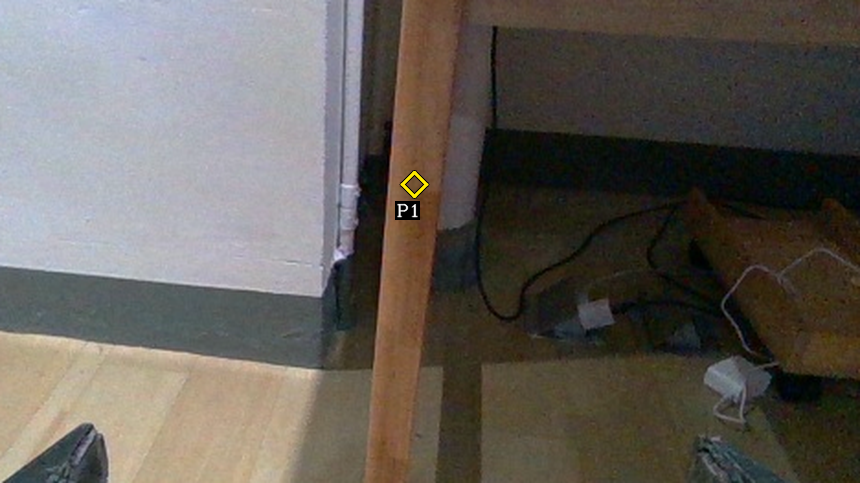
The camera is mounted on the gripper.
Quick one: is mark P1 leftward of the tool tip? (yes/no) No
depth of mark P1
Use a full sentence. Mark P1 appears at a camera distance of 505 mm.
